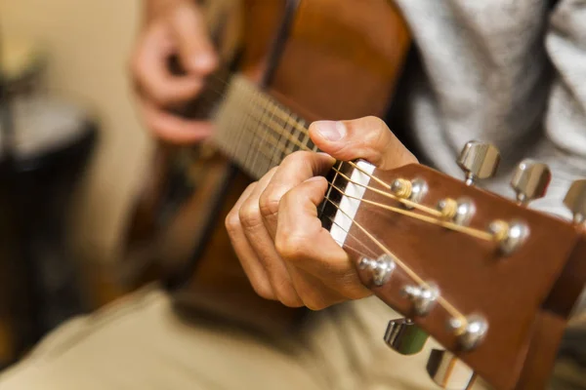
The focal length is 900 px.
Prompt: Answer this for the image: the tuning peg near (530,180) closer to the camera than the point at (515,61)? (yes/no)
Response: Yes

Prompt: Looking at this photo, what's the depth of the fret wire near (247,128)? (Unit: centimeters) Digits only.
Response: 62.6

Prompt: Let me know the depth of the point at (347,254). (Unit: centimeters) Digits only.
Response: 44.8

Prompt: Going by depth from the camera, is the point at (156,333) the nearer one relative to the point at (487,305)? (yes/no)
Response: No

